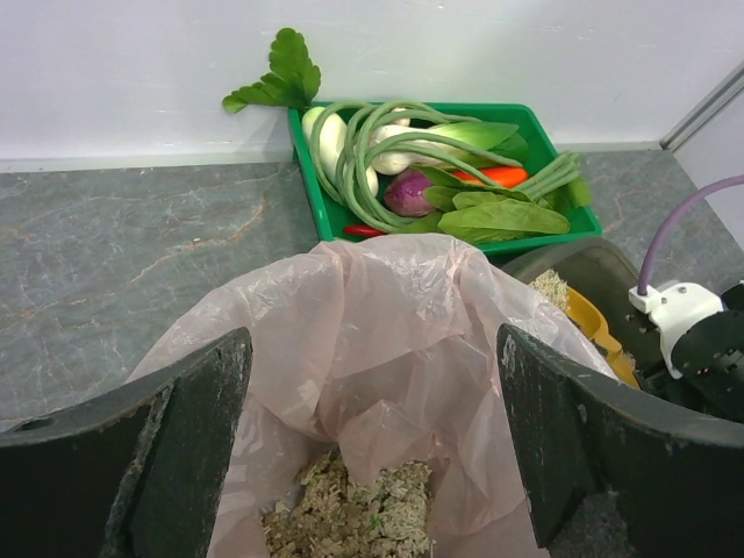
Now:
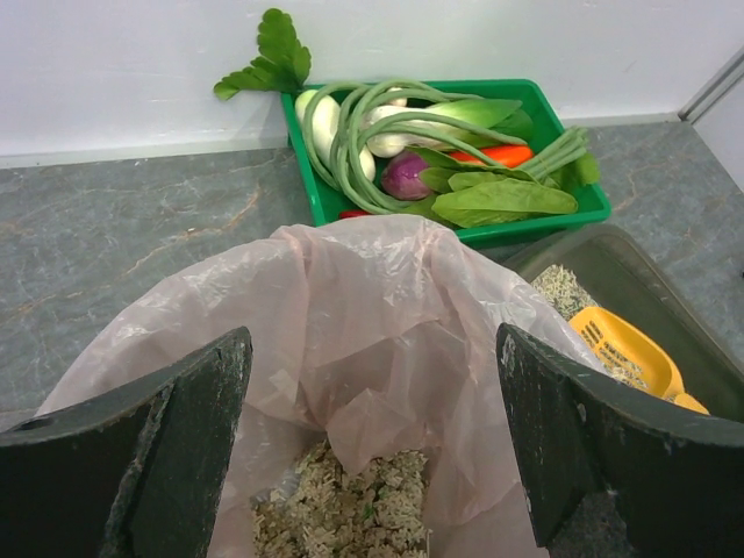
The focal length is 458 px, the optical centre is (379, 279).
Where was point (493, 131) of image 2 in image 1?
[491, 153]
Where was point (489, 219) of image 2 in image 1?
[489, 237]
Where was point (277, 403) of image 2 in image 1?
[298, 413]
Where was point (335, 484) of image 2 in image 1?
[340, 495]
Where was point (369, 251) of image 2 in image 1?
[405, 268]
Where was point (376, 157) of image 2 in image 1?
[379, 174]
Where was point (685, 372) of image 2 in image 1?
hidden
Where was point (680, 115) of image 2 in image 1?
[662, 144]
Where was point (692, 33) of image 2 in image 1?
[674, 68]
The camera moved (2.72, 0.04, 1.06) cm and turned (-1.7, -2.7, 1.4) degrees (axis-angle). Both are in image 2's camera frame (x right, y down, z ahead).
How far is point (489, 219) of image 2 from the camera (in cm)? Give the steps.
In image 1: (489, 237)
Lens distortion: small
Corrected for the turn = (489, 237) rotated by (1.7, 2.7, -1.4) degrees = (511, 220)
Parallax in x = 511 − 489 = 22 px
Pixels from centre = 511 − 379 = 132 px
Depth = (focal length × move right − pixels from centre × move ahead) ÷ parallax = (458 × 2.72 − 132 × 1.06) ÷ 22 = (1245.76 − 139.92) ÷ 22 = 1105.84 ÷ 22 = 50.3 cm
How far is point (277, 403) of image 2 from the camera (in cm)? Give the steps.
In image 1: (298, 413)
Lens distortion: small
Corrected for the turn = (298, 413) rotated by (1.7, 2.7, -1.4) degrees = (324, 399)
Parallax in x = 324 − 277 = 47 px
Pixels from centre = 324 − 379 = -55 px
Depth = (focal length × move right − pixels from centre × move ahead) ÷ parallax = (458 × 2.72 − (-55) × 1.06) ÷ 47 = (1245.76 − (-58.3)) ÷ 47 = 1304.06 ÷ 47 = 27.7 cm
